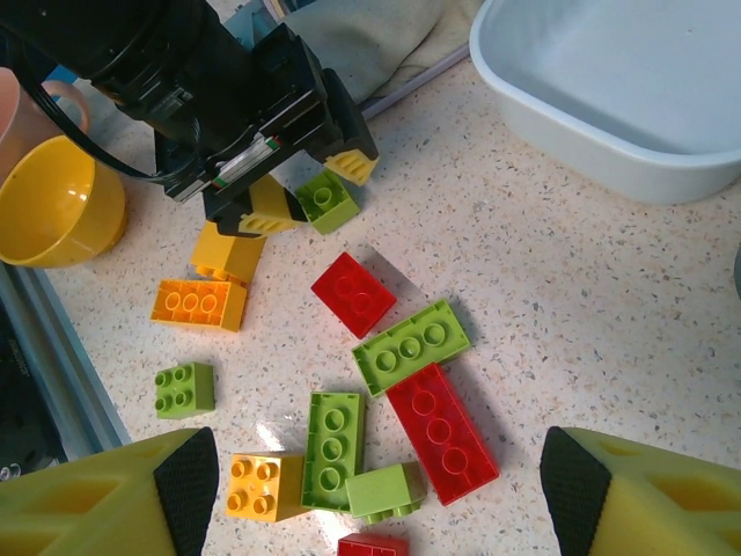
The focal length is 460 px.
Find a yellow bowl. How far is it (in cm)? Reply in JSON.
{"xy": [58, 209], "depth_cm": 39.5}
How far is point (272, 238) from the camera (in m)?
0.332
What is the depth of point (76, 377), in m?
0.362
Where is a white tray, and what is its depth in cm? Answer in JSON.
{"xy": [625, 127], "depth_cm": 26.4}
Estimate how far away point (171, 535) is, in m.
0.074
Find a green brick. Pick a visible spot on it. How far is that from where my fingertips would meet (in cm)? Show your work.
Where the fingertips would meet: at (378, 451), depth: about 9.3 cm
Green brick: at (328, 199), depth: about 29.8 cm
Ahead = object depth - fingertip depth = 29.8 - 9.3 = 20.5 cm
Right of the fingertips: about -3.0 cm
Down from the fingertips: about -8.9 cm
Straight-line distance = sqrt(ahead^2 + right^2 + down^2) = sqrt(20.5^2 + (-3.0)^2 + (-8.9)^2) = 22.5 cm
